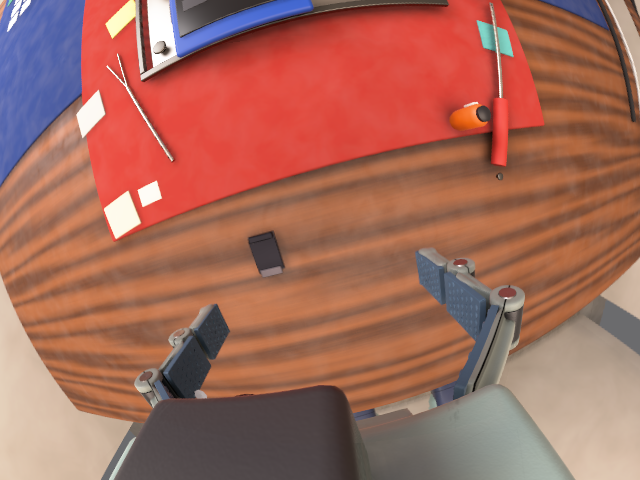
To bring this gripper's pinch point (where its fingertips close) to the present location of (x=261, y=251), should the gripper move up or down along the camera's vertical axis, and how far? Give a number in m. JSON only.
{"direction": "up", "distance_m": 0.023}

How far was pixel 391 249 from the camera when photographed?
31.7cm

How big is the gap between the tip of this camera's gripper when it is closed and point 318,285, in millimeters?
160

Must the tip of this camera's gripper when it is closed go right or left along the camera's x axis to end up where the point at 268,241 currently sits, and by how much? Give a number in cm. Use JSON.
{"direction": "left", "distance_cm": 5.9}

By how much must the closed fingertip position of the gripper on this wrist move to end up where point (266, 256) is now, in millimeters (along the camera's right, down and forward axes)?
(-63, -17, 141)

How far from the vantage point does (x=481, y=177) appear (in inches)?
11.61

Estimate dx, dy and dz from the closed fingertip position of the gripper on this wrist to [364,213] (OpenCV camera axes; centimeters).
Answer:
(5.5, -6.8, 13.6)

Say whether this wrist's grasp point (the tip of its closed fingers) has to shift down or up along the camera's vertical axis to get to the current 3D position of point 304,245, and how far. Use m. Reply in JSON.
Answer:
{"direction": "up", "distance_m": 0.030}

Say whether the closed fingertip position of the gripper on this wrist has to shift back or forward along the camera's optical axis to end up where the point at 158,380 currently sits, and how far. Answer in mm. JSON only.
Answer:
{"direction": "back", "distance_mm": 76}

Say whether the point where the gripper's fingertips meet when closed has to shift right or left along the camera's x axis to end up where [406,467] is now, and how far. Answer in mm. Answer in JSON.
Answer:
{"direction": "right", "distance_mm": 16}

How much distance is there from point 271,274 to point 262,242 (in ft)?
0.136

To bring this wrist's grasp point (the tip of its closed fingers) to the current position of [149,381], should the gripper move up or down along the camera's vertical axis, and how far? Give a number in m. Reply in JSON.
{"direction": "down", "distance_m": 0.029}

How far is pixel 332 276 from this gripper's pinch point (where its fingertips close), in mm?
157

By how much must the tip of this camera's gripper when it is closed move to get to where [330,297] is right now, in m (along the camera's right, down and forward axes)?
(0.015, 0.038, 0.163)

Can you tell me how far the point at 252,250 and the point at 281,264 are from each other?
0.039m

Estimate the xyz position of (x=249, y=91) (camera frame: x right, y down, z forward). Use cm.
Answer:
(-8.1, -17.0, 25.8)

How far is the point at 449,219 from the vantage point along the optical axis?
309 millimetres

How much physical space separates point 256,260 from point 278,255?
2.8 centimetres

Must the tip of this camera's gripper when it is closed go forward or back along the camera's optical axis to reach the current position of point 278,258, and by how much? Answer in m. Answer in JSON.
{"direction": "forward", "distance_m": 0.142}

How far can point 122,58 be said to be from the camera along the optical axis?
0.229m
